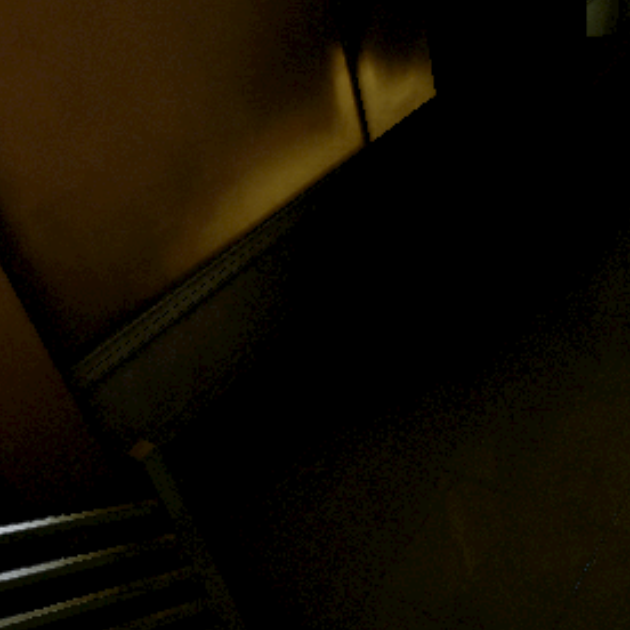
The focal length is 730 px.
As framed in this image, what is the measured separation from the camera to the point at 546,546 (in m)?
2.12

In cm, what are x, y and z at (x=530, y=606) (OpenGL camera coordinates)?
(58, -79, -198)

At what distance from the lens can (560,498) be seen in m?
2.26

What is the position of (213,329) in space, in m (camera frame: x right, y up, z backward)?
(-0.38, -0.06, -2.68)

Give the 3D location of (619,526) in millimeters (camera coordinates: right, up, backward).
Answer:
(882, -616, -2124)

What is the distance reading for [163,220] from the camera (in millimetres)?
2438

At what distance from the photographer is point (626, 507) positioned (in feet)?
7.12

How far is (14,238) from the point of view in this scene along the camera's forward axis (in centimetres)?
205

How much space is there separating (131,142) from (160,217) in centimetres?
27

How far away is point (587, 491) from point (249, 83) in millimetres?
1781

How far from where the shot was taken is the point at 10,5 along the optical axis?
1.94m

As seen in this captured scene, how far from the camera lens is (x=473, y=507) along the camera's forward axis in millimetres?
2305

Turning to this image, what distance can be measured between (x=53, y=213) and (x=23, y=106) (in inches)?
12.0

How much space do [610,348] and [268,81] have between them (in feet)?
5.33

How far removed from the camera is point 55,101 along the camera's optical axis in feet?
6.82

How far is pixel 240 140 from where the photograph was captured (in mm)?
2643
